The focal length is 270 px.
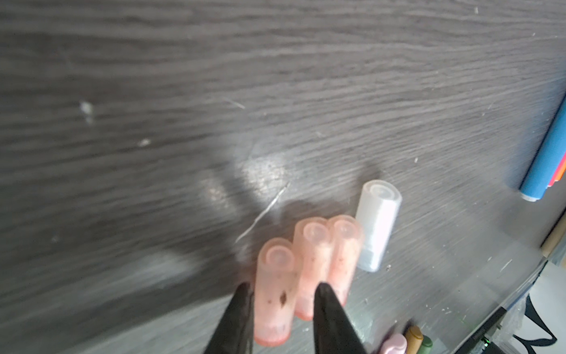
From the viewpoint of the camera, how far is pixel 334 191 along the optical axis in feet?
0.356

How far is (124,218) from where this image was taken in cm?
6.9

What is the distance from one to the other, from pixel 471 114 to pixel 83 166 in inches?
6.56

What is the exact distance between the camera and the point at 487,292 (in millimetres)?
409

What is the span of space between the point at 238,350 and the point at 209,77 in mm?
63

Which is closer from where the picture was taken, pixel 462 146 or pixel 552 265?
pixel 462 146

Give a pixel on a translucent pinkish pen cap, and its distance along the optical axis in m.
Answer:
(274, 293), 0.097 m

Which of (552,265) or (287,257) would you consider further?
(552,265)

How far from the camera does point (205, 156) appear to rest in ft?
0.237

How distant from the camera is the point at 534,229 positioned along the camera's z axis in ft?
1.329

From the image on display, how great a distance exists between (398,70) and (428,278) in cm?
18.6

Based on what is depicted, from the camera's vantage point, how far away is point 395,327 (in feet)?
0.777

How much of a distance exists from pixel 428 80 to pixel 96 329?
0.452 feet

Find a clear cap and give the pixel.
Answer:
(378, 225)

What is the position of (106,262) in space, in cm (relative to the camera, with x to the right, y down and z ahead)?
(-4.5, 2.0, 7.2)

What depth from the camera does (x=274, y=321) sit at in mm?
102

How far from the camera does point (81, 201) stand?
0.202ft

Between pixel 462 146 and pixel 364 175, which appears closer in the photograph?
pixel 364 175

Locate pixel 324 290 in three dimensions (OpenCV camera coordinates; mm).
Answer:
(13, 33, 91)
